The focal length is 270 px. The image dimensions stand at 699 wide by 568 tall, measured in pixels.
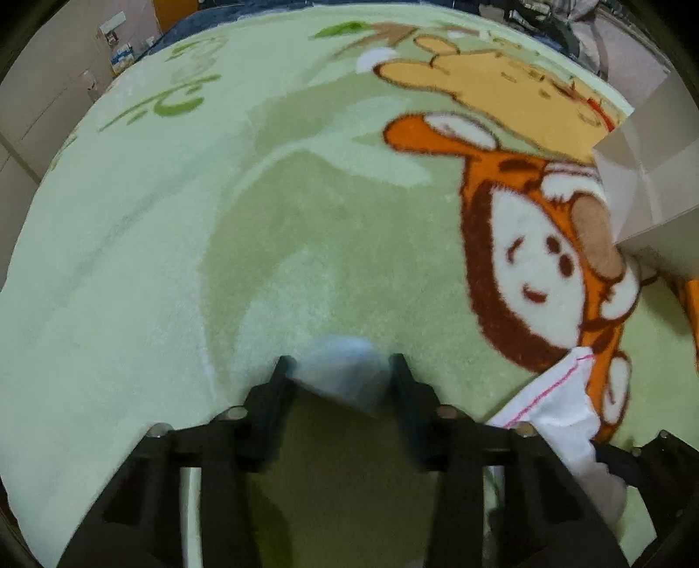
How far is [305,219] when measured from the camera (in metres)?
0.128

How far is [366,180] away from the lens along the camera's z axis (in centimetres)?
13.8

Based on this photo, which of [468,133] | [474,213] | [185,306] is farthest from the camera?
[468,133]

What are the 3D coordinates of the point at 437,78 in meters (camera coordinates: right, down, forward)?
(0.093, -0.208, 0.188)

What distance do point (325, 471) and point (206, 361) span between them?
69 millimetres

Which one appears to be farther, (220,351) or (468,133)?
(468,133)

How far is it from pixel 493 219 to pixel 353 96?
0.142m

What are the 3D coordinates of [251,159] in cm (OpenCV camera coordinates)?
(-5.6, -8.1, 14.4)

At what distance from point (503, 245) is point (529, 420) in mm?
92

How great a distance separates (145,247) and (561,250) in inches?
9.81

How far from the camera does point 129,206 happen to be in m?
0.132

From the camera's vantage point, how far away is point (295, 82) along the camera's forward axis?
0.181 meters

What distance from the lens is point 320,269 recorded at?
0.119m

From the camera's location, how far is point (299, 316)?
0.366 ft

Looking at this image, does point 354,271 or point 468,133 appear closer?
point 354,271

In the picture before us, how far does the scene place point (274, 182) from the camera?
137 millimetres

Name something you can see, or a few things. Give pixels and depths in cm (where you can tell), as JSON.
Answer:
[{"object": "green cartoon blanket", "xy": [219, 219], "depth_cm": 12.7}, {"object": "white cardboard box", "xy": [651, 192]}]

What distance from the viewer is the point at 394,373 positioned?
0.101 meters
